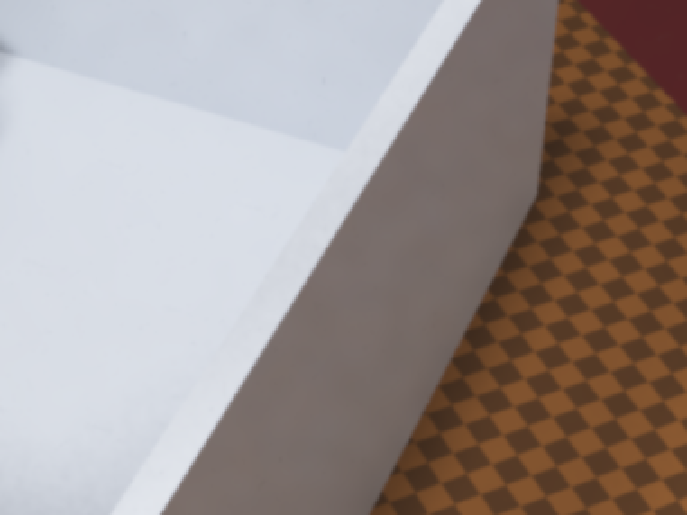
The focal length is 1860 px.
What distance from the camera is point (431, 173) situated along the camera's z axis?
60.9 centimetres

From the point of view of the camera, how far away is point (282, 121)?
0.804m

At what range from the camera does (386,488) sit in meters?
0.676

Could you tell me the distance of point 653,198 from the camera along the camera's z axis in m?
0.786

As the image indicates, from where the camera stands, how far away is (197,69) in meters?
0.804

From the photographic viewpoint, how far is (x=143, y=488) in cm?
46.0
